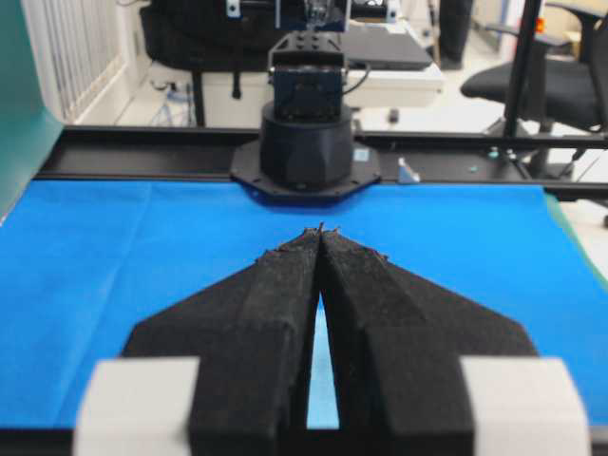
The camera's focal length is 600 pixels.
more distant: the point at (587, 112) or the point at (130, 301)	point at (587, 112)
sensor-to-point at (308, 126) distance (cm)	72.1
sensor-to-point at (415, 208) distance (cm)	76.7
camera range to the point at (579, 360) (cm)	53.9
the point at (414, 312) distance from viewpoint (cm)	9.0
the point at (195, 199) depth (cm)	78.1
